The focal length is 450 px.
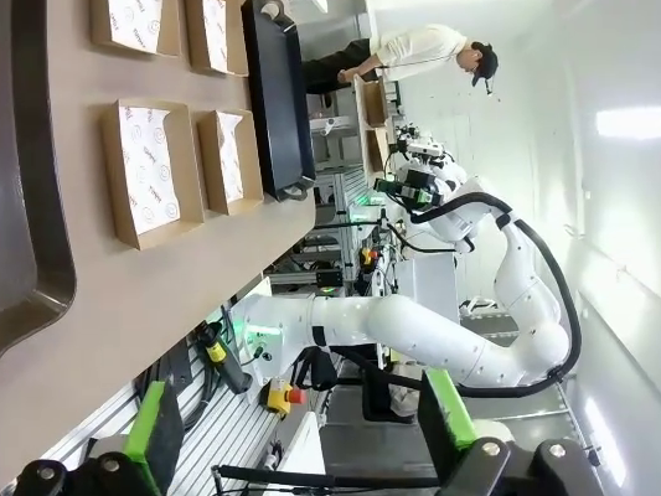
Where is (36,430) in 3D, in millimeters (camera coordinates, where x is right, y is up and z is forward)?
(-226, -144, 275)

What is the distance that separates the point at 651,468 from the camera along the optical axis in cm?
222.5

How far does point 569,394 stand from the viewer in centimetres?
384.9

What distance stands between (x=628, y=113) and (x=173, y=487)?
3.313 metres

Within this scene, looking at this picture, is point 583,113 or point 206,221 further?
point 583,113

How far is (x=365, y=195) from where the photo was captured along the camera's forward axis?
2.893 meters

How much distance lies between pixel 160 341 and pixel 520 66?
4557 millimetres

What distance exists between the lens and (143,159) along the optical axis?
1.458 ft

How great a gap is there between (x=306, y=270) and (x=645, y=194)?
231.6 centimetres

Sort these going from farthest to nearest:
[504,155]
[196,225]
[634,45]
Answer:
1. [504,155]
2. [634,45]
3. [196,225]

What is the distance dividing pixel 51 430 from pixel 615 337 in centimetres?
371.5

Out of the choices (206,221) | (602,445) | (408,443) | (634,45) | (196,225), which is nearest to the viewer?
(196,225)

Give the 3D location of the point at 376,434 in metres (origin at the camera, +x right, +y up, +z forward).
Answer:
(0.432, -1.728, 3.899)

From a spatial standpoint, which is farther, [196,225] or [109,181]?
[196,225]

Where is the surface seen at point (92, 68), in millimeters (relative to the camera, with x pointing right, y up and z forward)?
(-225, 169, 359)

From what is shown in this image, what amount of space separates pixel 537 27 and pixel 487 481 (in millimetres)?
4749

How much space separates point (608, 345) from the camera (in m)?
3.125

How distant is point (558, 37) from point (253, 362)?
406.6 cm

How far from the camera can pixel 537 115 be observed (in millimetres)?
4071

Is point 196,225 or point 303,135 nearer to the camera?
point 196,225

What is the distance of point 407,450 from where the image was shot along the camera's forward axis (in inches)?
145.50

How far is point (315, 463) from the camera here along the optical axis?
1.273 metres

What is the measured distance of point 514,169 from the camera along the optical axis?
4.303 metres
